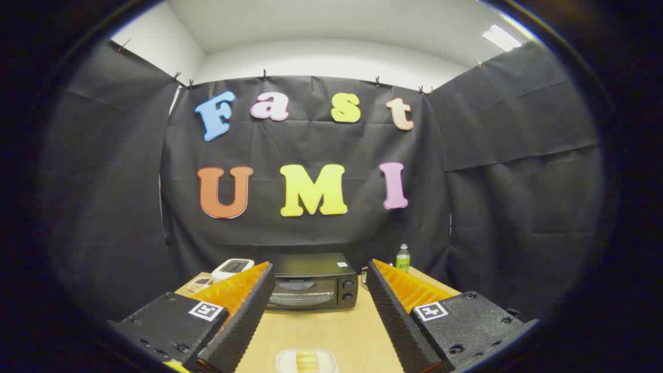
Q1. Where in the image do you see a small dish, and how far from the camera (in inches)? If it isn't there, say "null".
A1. (200, 283), 23.4 inches

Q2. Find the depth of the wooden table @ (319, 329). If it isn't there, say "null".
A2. Approximately 16.6 inches

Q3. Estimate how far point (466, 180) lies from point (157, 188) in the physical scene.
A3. Approximately 70.1 inches

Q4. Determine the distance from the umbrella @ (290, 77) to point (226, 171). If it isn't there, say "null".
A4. null

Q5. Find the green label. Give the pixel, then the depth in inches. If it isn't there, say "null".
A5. (402, 262), 27.8 inches

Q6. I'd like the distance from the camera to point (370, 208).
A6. Approximately 39.4 inches

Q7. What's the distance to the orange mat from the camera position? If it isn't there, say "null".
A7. null

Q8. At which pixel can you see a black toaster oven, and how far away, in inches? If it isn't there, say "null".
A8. (311, 283), 19.6 inches

